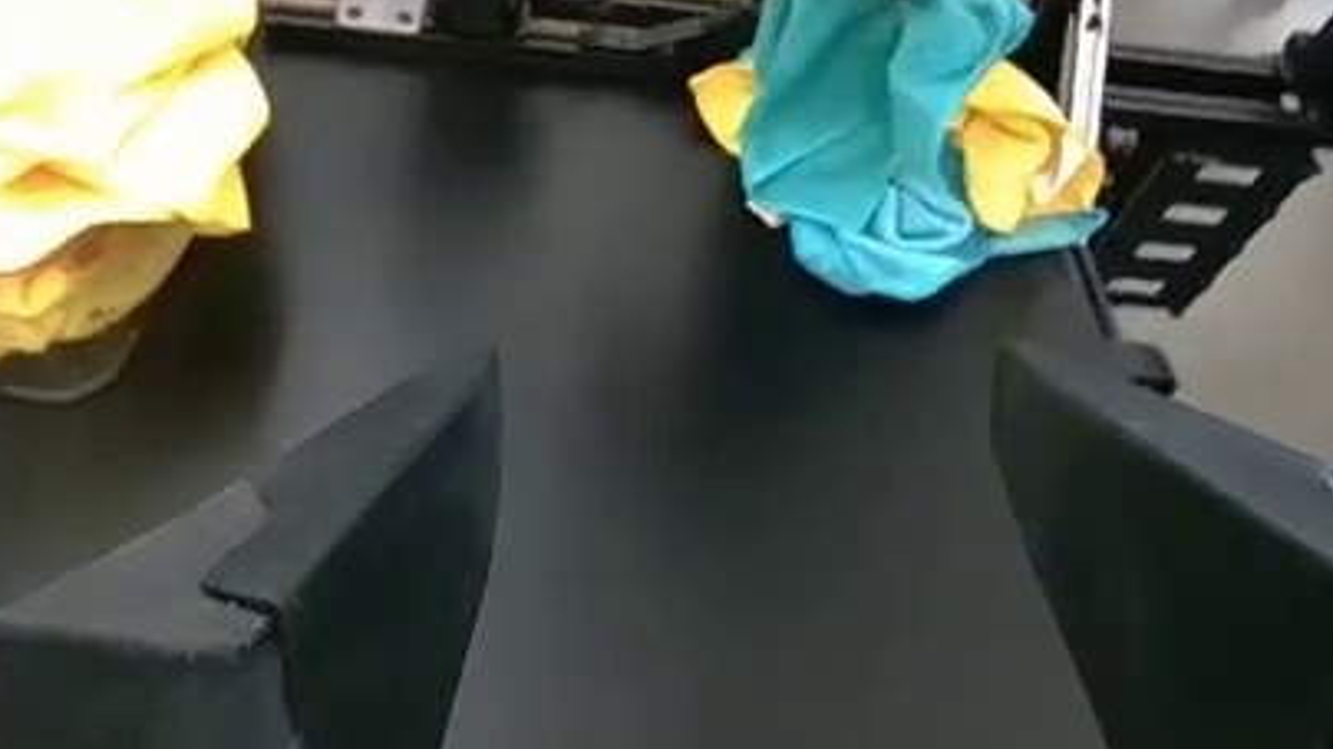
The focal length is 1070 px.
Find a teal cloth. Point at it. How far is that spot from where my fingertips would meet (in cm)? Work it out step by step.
Where the fingertips would meet: pixel (755, 412), depth: about 11.0 cm
Teal cloth: pixel (869, 54), depth: about 57.9 cm
Ahead = object depth - fingertip depth = 57.9 - 11.0 = 46.9 cm
Right of the fingertips: about 10.5 cm
Down from the fingertips: about -11.2 cm
Distance = sqrt(ahead^2 + right^2 + down^2) = sqrt(46.9^2 + 10.5^2 + (-11.2)^2) = 49.3 cm
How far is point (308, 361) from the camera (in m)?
0.51
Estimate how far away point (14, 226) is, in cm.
40.5
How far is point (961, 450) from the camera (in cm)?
53.6
